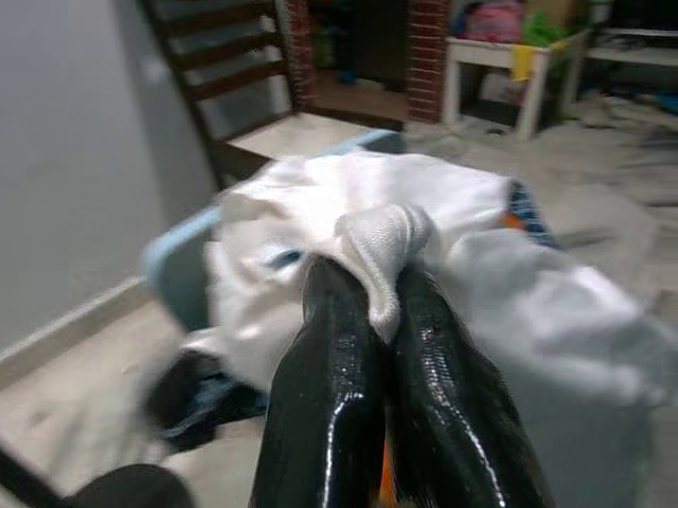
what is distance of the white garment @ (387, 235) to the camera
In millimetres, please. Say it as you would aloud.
Eighty millimetres.

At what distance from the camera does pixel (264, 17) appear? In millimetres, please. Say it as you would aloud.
One thousand one hundred sixty-eight millimetres.

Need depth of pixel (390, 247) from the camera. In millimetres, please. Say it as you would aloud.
Seventy-nine millimetres.

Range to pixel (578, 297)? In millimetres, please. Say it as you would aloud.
One hundred seventy-seven millimetres.

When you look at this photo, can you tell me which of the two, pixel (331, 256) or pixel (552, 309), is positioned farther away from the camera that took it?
Pixel (552, 309).

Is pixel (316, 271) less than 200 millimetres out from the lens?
Yes.

